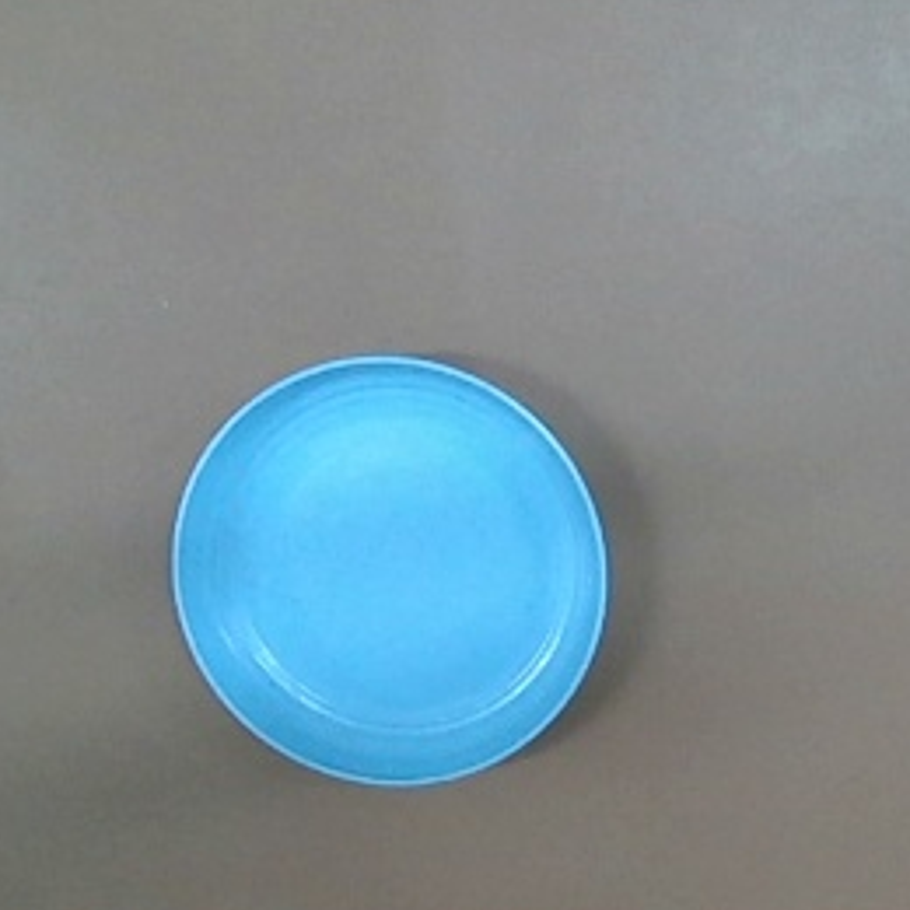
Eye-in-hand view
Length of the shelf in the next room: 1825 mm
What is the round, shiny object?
It is a shallow dish, like a plate.
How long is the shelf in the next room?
1825 mm
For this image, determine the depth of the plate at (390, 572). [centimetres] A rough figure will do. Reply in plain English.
From the lens, the plate at (390, 572) is about 62 cm away.
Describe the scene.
A round blue dish with a pale rim sits on a plain grey-brown surface. It appears empty, and a soft shadow falls to its right. Nothing else is on the surface.
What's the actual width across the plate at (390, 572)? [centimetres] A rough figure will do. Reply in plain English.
In reality, the plate at (390, 572) is 20 cm wide.
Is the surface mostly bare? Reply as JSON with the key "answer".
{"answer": "yes"}
